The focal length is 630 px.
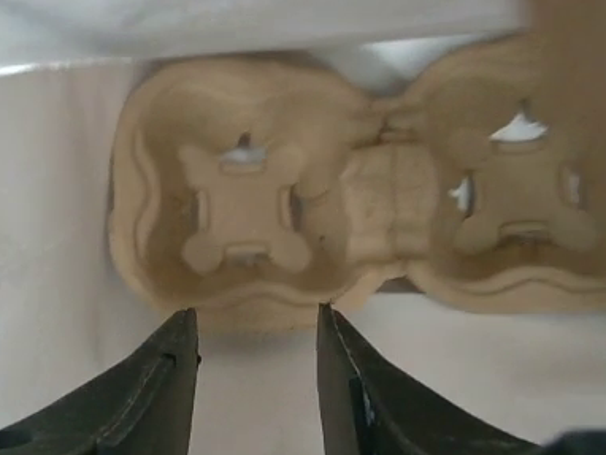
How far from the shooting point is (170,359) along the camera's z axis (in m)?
0.108

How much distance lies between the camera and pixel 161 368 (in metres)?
0.101

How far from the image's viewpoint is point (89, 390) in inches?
3.60

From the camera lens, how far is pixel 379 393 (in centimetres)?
9.2

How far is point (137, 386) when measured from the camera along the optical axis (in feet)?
0.306

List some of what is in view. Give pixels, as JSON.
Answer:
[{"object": "pale pulp cup carrier", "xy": [381, 194]}]
